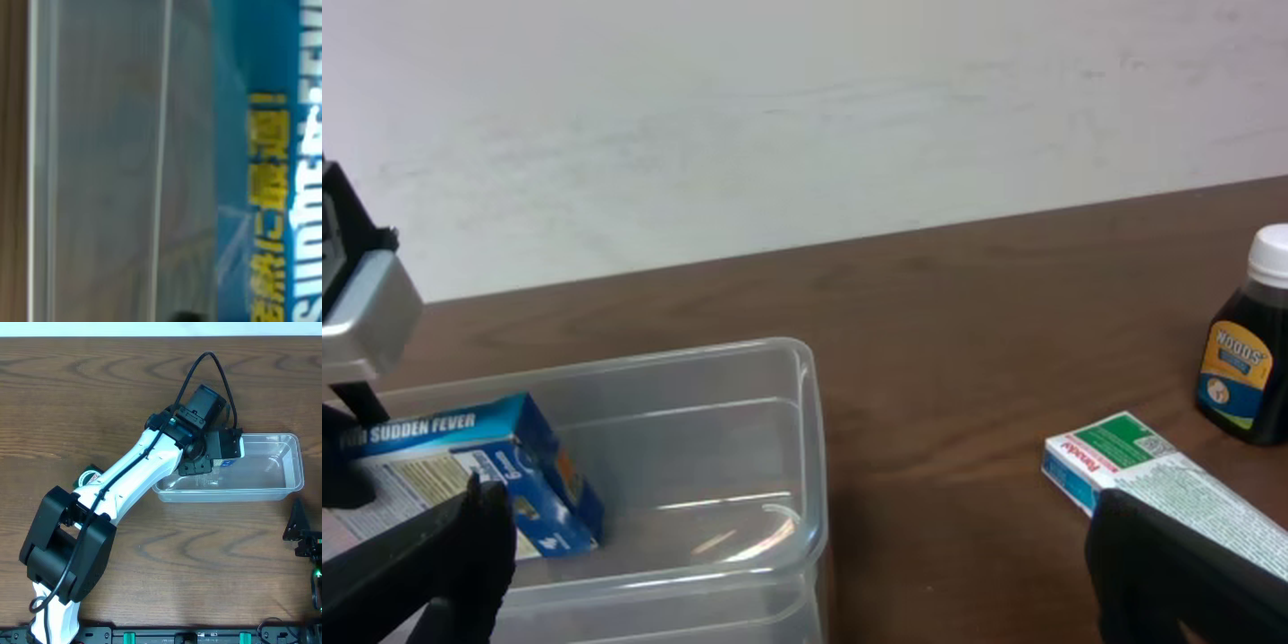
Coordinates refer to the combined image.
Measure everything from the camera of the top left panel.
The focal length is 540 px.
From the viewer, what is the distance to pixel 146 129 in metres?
0.194

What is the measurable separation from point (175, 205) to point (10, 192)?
0.070 metres

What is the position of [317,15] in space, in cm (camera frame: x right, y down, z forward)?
(1.9, -1.8, 6.4)

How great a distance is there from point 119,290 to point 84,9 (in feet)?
0.342

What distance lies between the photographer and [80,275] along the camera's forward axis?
0.218 metres

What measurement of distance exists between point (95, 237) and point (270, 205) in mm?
151

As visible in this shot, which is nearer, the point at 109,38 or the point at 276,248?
the point at 276,248

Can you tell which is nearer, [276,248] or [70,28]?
[276,248]

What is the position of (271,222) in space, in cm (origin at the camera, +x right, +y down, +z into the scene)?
(1.4, 0.8, 6.8)

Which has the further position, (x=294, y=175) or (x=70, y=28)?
(x=70, y=28)

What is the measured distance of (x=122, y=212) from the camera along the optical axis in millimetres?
204

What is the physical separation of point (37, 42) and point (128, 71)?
40mm

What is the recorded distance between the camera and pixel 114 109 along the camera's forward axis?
0.198 metres

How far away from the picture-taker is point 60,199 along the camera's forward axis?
218 mm

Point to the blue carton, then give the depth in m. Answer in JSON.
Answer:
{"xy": [296, 146], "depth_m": 0.066}

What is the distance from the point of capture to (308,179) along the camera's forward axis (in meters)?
0.067

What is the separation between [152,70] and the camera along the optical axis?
189 mm

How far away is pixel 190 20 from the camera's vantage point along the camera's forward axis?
0.592 feet
